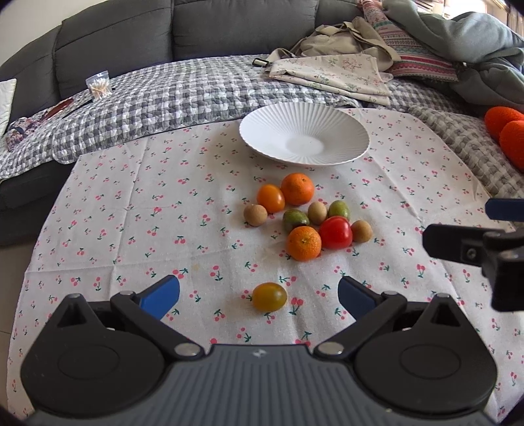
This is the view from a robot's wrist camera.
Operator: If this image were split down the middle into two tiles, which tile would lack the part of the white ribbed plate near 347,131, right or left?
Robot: left
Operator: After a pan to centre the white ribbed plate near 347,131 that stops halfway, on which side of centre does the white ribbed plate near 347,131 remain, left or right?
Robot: right
